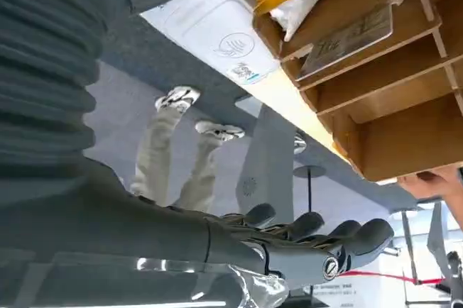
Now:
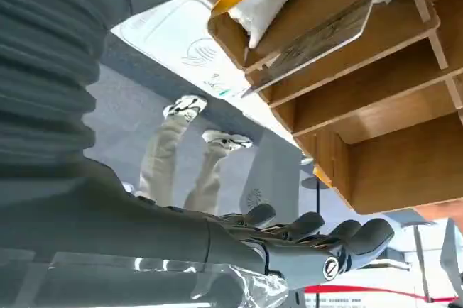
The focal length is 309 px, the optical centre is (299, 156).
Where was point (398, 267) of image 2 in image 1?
[387, 252]
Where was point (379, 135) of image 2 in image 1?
[384, 115]
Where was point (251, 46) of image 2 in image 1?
[286, 40]
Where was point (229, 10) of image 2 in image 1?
[271, 10]
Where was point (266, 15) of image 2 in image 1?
[300, 15]
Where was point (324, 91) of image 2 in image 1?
[342, 77]
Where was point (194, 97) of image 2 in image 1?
[187, 88]
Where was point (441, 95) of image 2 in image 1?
[440, 78]
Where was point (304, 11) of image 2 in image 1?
[332, 11]
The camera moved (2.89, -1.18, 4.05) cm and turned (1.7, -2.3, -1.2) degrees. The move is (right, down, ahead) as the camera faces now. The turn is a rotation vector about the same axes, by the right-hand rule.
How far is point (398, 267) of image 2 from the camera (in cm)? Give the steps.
Match in image 1: (387, 252)
Lens distortion: small
Corrected for the turn = (387, 252) rotated by (-1.7, 2.3, 1.2) degrees = (399, 265)
Parallax in y = 265 - 267 = -2 px, too small to triangulate
Depth ≈ 521.5 cm
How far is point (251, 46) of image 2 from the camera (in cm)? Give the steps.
Match in image 1: (286, 40)
Lens distortion: small
Corrected for the turn = (286, 40) rotated by (-1.7, 2.3, 1.2) degrees = (301, 50)
Parallax in x = 301 - 251 = 50 px
Pixels from centre = 301 - 299 = 2 px
Depth = (focal length * move right - pixels from centre * move ahead) / parallax = (309 * 2.89 - 2 * 4.05) / 50 = (893.01 - 8.1) / 50 = 884.91 / 50 = 17.7 cm
